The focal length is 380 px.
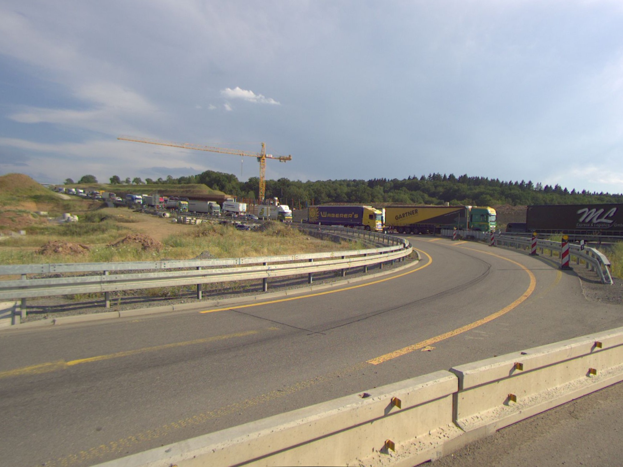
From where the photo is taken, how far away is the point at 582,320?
6.64 m

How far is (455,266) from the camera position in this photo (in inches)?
668

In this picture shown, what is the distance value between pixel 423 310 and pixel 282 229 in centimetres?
4215

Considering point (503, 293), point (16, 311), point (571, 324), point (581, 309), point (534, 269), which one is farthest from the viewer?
point (534, 269)

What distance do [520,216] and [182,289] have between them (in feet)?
231

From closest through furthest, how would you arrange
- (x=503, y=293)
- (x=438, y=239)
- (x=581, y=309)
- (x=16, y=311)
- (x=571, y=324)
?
(x=571, y=324), (x=16, y=311), (x=581, y=309), (x=503, y=293), (x=438, y=239)

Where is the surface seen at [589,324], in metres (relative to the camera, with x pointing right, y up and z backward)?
(4.69, -1.47, -6.40)

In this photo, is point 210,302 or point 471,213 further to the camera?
point 471,213

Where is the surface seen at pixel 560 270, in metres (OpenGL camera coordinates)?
(9.96, -1.41, -15.18)

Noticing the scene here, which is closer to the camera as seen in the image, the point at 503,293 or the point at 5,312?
the point at 5,312

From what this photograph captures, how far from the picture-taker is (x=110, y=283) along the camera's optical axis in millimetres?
7580

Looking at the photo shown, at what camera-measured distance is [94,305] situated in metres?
7.67

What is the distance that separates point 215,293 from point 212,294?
20 cm

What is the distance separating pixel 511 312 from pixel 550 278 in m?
6.92

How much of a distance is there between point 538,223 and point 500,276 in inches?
1433

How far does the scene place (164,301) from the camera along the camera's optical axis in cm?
807

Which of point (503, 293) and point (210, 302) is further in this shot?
point (503, 293)

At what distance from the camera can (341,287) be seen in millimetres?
10541

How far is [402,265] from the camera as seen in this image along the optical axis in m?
17.6

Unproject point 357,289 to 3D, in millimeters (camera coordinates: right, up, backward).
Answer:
(1271, -1483, -10471)

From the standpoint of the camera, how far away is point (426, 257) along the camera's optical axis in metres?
22.3

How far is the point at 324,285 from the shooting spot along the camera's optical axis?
1115 centimetres

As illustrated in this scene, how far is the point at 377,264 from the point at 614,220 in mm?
35473
